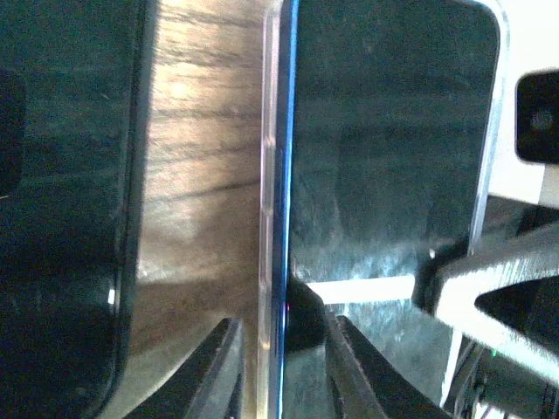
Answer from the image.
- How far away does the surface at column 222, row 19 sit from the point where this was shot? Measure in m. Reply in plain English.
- 0.088 metres from the camera.
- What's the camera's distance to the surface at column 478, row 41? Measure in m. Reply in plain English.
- Looks like 0.099 metres.
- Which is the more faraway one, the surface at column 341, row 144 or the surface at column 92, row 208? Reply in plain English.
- The surface at column 341, row 144 is more distant.
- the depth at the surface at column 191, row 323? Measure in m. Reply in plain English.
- The depth is 0.095 metres.
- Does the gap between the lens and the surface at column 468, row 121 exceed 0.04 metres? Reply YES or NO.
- YES
